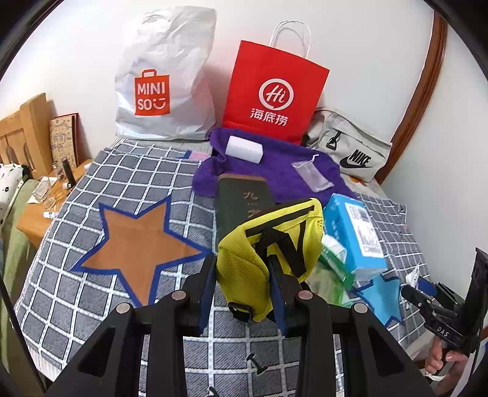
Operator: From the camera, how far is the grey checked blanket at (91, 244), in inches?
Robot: 7.9 inches.
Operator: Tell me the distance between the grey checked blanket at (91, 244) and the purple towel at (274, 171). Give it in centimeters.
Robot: 38.8 centimeters.
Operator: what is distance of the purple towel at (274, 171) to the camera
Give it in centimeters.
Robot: 42.1 centimeters.
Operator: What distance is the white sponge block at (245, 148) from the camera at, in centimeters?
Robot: 39.7 centimeters.
